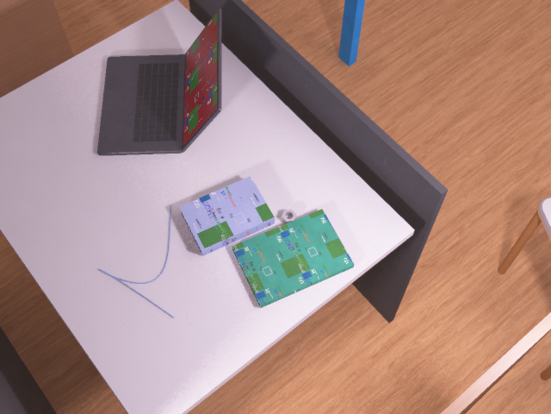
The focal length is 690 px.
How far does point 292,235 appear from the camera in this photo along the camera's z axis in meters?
1.659

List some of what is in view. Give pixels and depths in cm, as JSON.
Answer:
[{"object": "book", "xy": [292, 257], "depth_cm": 163.0}]

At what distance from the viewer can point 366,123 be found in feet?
5.506

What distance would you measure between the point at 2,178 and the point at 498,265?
5.406 ft

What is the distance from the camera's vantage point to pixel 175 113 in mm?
1844

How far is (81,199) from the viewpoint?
1.729 meters

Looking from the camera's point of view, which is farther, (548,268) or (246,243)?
(548,268)

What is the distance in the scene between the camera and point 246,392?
221.1 cm

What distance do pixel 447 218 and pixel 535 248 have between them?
322mm

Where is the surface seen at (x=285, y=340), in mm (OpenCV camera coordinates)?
(33, 442, 2296)

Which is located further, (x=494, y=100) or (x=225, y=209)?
(x=494, y=100)

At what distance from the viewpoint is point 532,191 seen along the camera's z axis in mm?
2575

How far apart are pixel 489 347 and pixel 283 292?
101.5 cm

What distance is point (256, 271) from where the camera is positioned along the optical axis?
63.49 inches

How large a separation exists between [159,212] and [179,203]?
0.054m

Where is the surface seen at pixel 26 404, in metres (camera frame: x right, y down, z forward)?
(-0.620, 0.491, 1.716)

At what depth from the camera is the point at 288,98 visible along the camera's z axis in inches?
76.71

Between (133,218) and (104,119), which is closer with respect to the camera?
(133,218)
